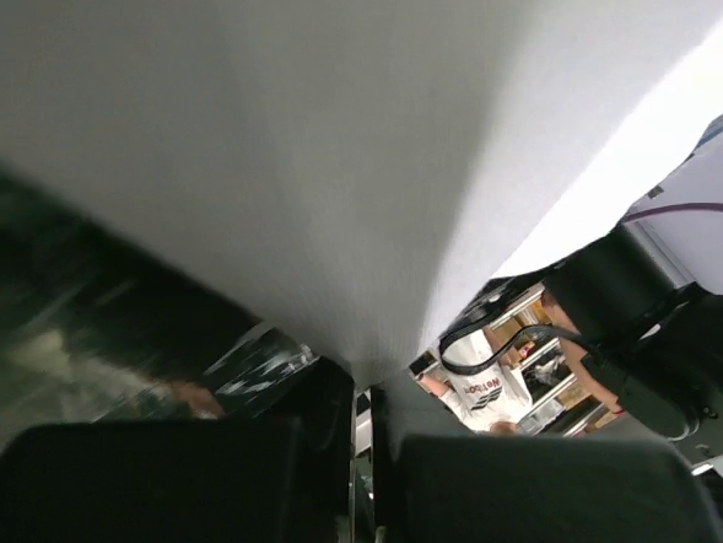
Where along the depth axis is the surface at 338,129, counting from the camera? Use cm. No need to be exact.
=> About 7cm.
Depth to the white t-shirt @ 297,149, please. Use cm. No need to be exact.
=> It's about 6cm away.
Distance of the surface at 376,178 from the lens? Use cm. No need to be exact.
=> Its depth is about 7cm.
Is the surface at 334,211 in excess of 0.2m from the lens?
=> nope
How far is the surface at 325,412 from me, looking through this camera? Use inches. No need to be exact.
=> The surface at 325,412 sits about 3in away.
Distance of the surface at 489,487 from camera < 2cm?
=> nope
